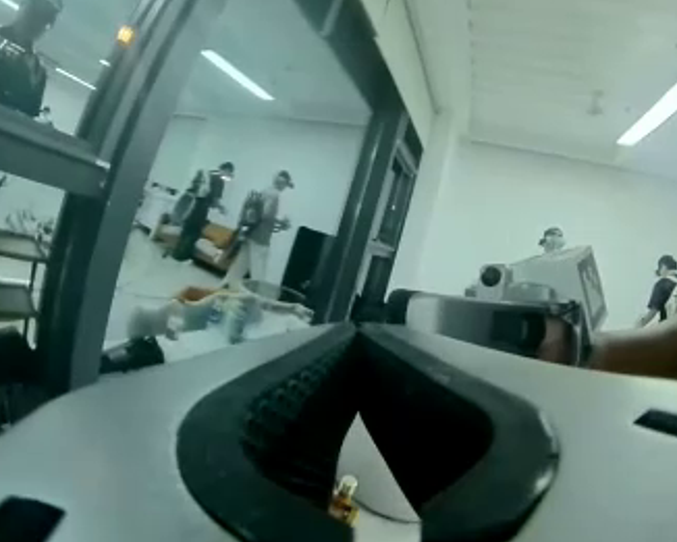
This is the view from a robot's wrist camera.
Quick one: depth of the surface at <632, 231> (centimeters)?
Looks like 277.4 centimeters.
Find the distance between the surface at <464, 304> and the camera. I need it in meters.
The camera is 0.173 meters from the surface at <464, 304>.
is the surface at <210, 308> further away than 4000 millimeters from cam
no
